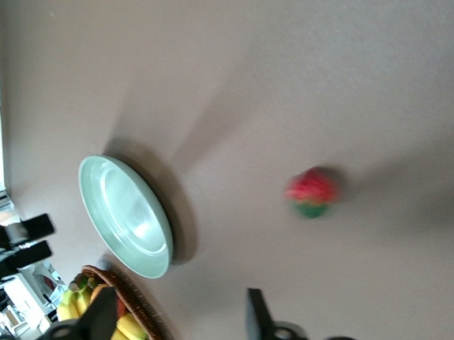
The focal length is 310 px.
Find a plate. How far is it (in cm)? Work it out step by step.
Pixel: (123, 207)
Edge pixels: (88, 157), (165, 272)
Size in pixels = sqrt((165 - 88)**2 + (272 - 157)**2) = 138 px
Real size ~ 19.5 cm
Distance from the camera = focal length * real size / size in pixels = 310 * 19.5 / 138 = 43.8 cm
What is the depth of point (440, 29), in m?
0.15
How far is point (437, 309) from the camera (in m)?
0.21
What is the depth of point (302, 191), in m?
0.23
